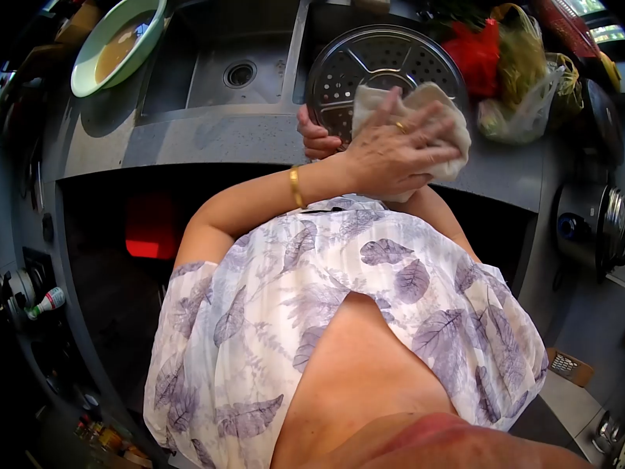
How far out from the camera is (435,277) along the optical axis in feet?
0.644

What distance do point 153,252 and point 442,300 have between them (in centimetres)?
101.9

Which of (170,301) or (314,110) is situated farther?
(314,110)

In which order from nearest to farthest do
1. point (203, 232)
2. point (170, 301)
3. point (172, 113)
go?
point (170, 301), point (203, 232), point (172, 113)

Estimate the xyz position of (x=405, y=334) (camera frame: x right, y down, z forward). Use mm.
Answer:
(70, 74, 161)

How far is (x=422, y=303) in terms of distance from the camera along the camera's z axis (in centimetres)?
17.8

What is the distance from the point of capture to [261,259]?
228mm

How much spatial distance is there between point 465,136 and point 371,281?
0.221 m

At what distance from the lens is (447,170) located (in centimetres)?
26.0

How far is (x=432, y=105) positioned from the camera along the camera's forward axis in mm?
236

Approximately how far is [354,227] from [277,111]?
1.078 feet

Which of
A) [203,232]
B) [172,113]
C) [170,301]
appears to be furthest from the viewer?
[172,113]

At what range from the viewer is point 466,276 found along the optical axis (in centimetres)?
20.3

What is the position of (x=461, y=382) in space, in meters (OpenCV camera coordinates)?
(0.107, 0.106, 0.126)

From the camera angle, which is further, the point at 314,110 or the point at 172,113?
the point at 172,113

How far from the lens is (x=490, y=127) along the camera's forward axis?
1.266 feet

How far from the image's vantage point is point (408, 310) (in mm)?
178

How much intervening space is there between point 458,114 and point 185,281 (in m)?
0.372

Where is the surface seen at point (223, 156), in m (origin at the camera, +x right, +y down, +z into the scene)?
(-0.187, -0.164, 0.465)

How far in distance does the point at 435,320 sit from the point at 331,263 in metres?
0.105

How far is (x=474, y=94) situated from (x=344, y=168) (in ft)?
1.384

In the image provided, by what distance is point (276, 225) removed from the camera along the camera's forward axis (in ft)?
0.863
